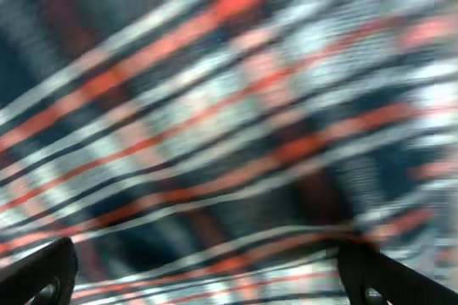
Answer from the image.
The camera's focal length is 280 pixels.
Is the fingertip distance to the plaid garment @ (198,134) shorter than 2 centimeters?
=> No
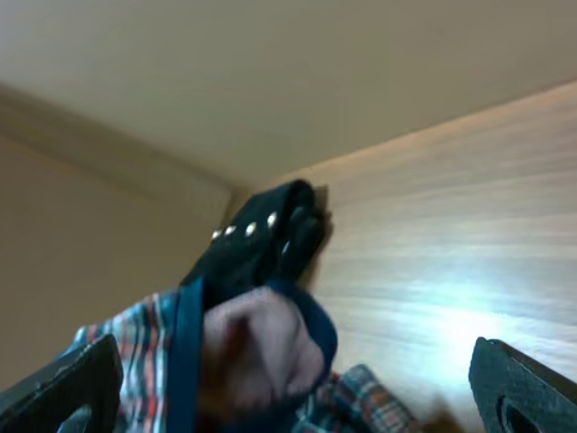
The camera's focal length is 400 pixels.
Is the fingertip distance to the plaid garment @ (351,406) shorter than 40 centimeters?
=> Yes
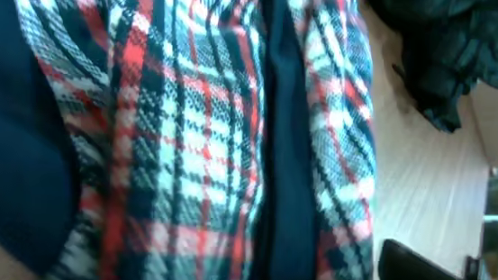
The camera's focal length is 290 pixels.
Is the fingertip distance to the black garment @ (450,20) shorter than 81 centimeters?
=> Yes
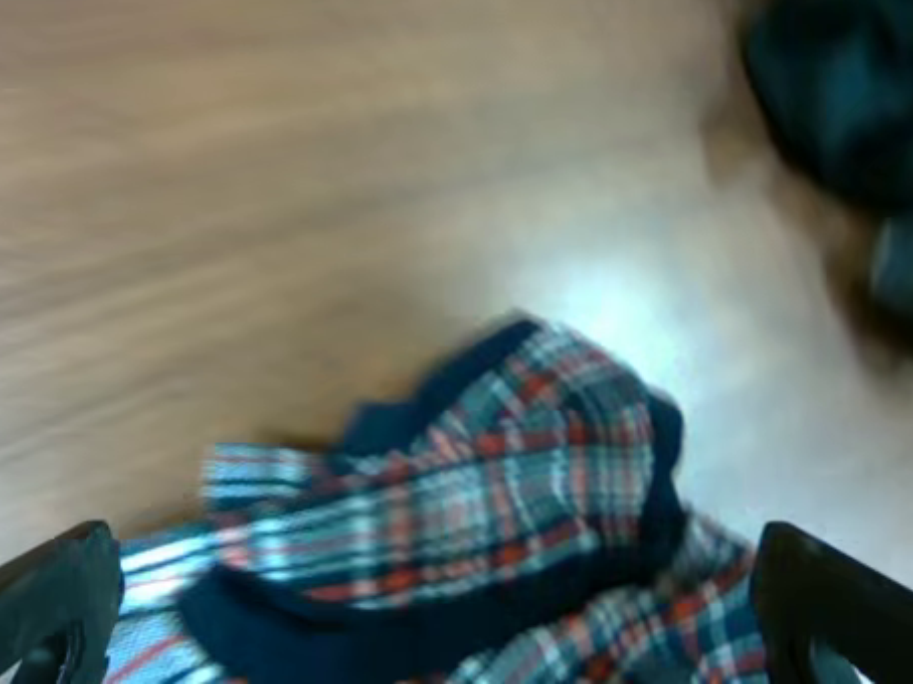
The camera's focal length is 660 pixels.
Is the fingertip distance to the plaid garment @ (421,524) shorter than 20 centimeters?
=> Yes
